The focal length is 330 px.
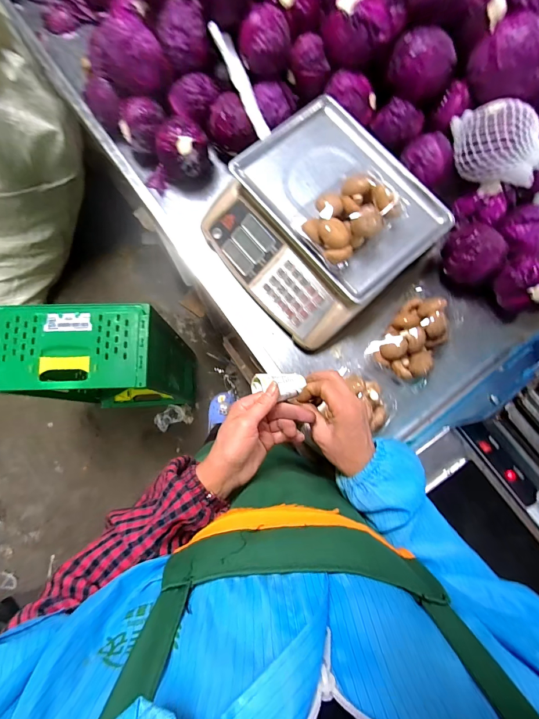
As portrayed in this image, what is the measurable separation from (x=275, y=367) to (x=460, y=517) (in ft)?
1.25

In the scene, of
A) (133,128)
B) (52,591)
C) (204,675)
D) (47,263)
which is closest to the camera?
(204,675)

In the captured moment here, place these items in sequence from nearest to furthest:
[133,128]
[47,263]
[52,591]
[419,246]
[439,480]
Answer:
[52,591]
[439,480]
[419,246]
[133,128]
[47,263]

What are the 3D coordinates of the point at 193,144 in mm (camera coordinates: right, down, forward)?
(-146, -411, 639)

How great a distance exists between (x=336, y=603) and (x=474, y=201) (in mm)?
769

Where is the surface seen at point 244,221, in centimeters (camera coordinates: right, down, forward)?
(-4.8, -26.3, 63.8)

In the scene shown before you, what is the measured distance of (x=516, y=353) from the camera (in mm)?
648

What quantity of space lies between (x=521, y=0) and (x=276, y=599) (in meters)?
1.08

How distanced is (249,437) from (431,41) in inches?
30.30

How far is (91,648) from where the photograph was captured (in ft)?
0.68

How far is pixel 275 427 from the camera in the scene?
0.42m

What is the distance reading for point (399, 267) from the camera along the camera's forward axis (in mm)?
609

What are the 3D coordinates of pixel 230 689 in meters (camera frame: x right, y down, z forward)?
(-0.020, 0.170, 0.173)

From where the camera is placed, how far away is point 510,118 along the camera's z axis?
596 millimetres

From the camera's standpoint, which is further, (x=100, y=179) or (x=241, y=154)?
(x=100, y=179)

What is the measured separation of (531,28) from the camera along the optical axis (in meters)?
0.59

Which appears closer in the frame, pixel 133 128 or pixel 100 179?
pixel 133 128

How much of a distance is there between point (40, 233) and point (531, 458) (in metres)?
1.50

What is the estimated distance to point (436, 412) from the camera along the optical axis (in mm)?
646

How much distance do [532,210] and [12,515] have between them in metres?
1.86

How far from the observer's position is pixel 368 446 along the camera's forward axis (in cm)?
39.6

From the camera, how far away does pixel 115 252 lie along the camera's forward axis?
151.0 centimetres

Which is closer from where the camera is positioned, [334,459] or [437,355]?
[334,459]
